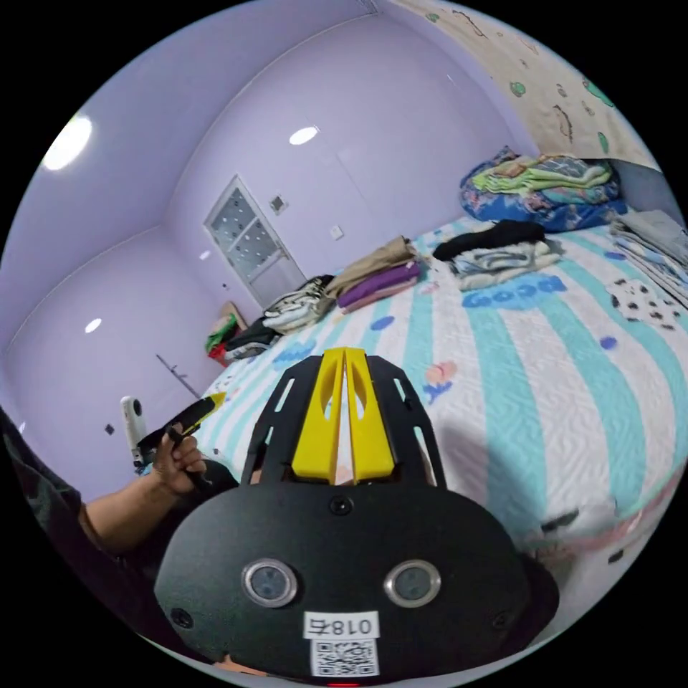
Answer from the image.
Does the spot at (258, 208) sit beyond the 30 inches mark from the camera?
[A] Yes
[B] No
[A] Yes
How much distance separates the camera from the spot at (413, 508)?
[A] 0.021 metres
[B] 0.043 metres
[B] 0.043 metres
